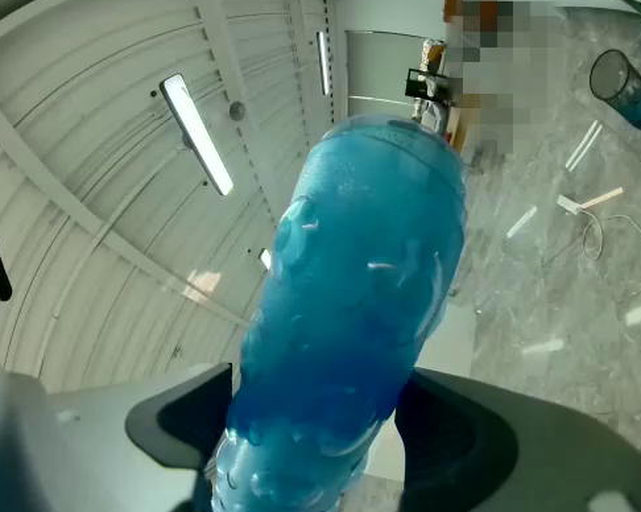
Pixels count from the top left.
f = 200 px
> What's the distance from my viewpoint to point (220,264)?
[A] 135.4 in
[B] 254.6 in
A
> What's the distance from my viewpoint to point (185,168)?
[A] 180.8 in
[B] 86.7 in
B
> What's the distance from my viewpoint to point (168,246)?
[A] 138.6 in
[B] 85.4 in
B
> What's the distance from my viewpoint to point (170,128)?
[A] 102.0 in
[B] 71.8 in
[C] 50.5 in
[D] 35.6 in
B
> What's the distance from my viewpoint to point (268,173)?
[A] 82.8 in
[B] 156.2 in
B
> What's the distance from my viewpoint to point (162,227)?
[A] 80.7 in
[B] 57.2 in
A
